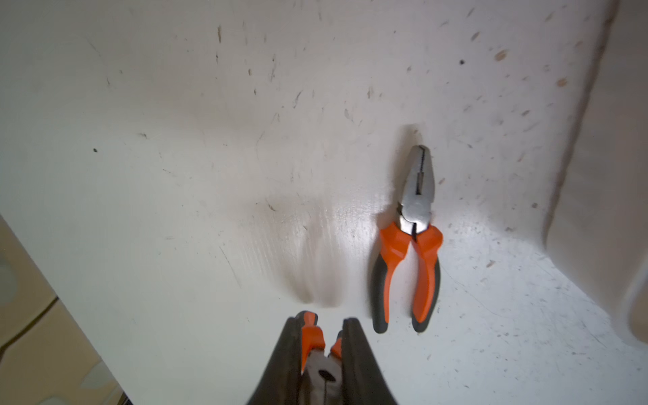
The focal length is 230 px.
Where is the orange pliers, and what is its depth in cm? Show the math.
Position in the image: (412, 230)
Opposite edges: (380, 235), (440, 245)
Apparent span = sqrt((440 - 380)**2 + (245 - 235)**2) = 61 px
True span ~ 4.4 cm
Depth = focal length * true span / apparent span = 230 * 4.4 / 61 = 16.6 cm
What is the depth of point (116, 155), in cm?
16.0
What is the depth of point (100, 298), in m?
0.213
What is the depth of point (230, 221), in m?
0.180
